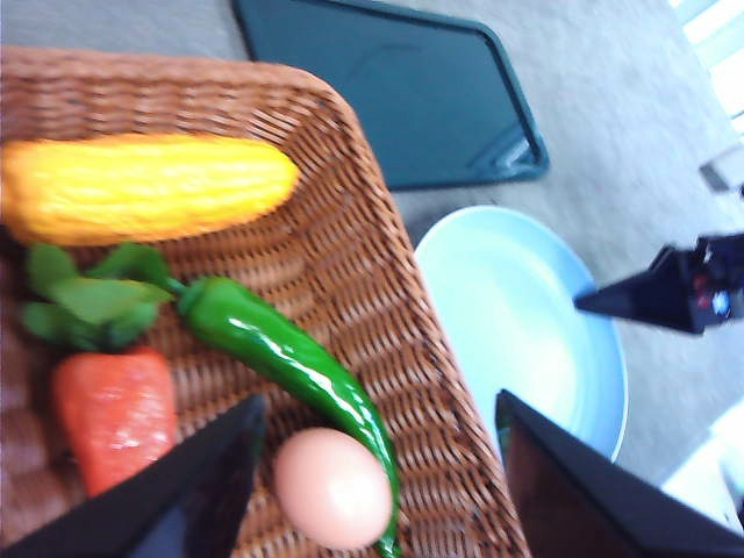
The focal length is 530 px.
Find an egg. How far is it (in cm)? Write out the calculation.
Pixel: (334, 486)
Edge pixels: (284, 442), (378, 536)
Span in pixels = √((378 - 284)² + (536 - 442)²) = 133 px
Actual span ≈ 5.9 cm
Depth = focal length · actual span / span in pixels = 530 · 5.9 / 133 = 23.5 cm
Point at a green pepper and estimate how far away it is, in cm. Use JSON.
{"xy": [292, 362], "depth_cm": 24.3}
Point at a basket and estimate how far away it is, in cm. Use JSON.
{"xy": [384, 292], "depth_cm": 27.8}
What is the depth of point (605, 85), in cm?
63.7
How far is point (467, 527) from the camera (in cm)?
26.3
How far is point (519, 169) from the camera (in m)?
0.466
